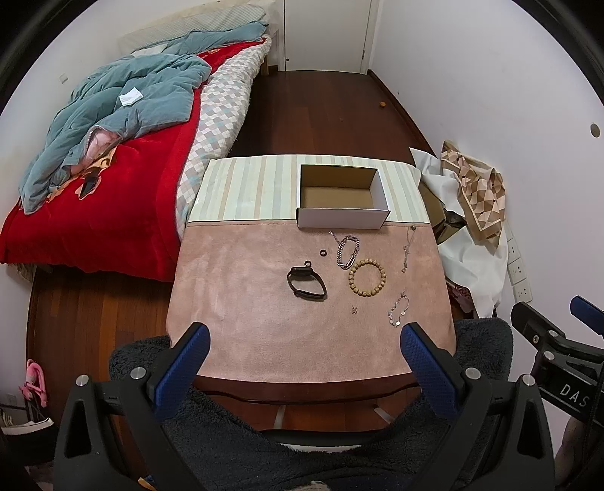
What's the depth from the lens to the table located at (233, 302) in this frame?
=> About 410 millimetres.
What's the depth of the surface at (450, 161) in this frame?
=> About 872 millimetres.
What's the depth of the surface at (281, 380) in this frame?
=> About 353 millimetres.
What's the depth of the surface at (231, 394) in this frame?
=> About 350 millimetres.
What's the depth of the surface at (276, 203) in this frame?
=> About 508 millimetres.
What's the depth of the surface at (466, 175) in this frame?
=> About 836 millimetres.
